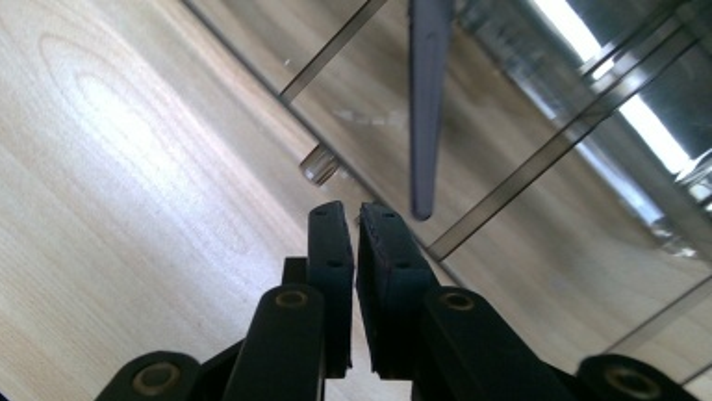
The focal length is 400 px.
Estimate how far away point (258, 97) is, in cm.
16.9
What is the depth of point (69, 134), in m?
0.174
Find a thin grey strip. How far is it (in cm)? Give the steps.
Location: (677, 43)
Edge pixels: (432, 254), (687, 35)
Size in the image = √((687 − 432)² + (254 − 35)²) = 336 px
Real size ≈ 13.2 cm
Depth = focal length × real size ÷ size in the image = 400 × 13.2 ÷ 336 = 15.7 cm
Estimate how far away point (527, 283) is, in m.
0.177
